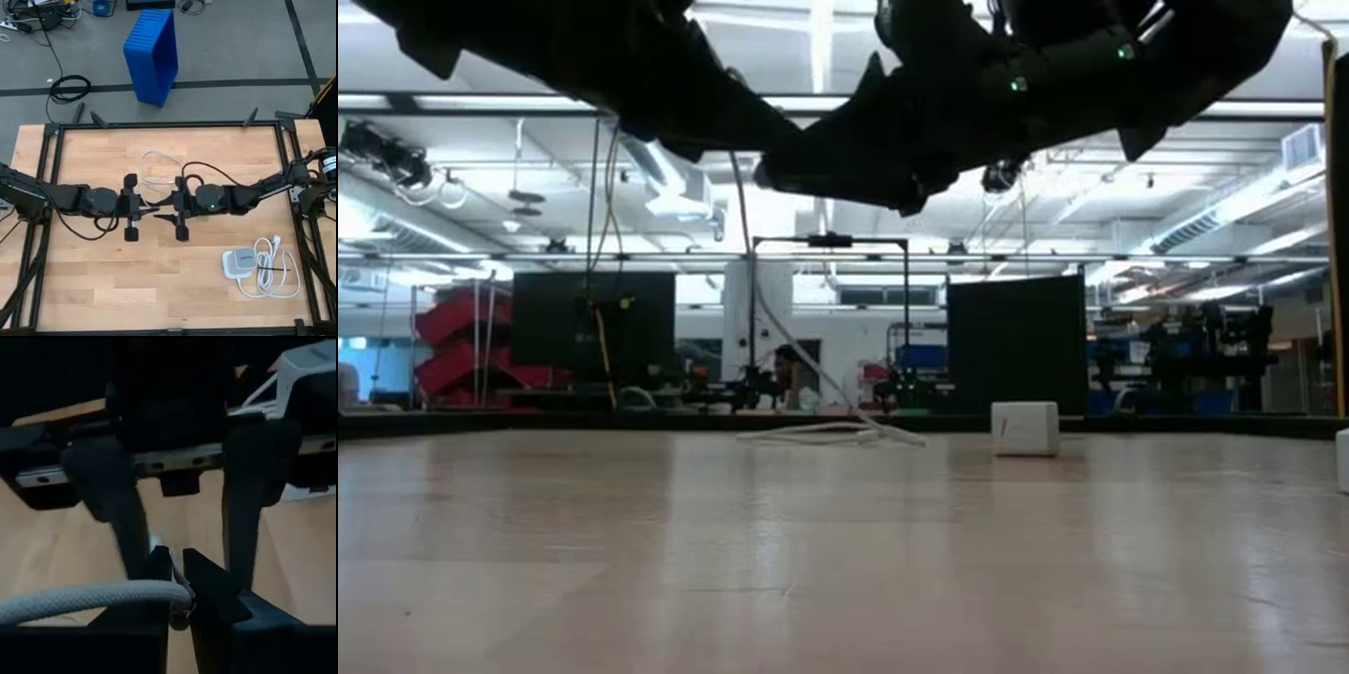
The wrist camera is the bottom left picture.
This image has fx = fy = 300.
Along the camera's viewing axis, the point at <239, 385> is 584 millimeters out.
The point at <195, 519> appears at a camera distance of 374 millimeters.
From the viewpoint of this photo, the point at <249, 394> is 550 millimeters away.
From the viewpoint of this photo, the point at <2, 399> is 1118 millimeters away.
The estimated distance from the point at <239, 385> to the point at <177, 547> is 384 millimeters.
The camera sees the point at <71, 565> at a depth of 356 millimeters.
